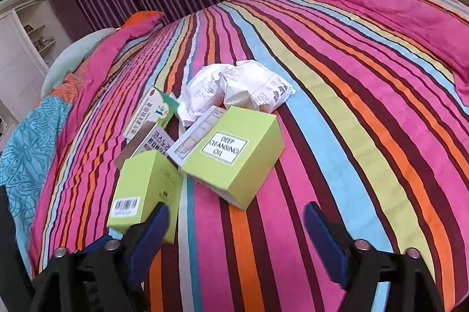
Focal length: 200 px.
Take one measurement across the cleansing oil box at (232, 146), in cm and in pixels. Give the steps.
Real size ≈ 6.9 cm
Edges: (210, 131), (270, 171)
Size in the image = sqrt((270 - 210)^2 + (171 - 131)^2) = 72 px
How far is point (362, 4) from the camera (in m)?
0.384
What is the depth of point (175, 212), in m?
0.200
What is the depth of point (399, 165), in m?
0.149
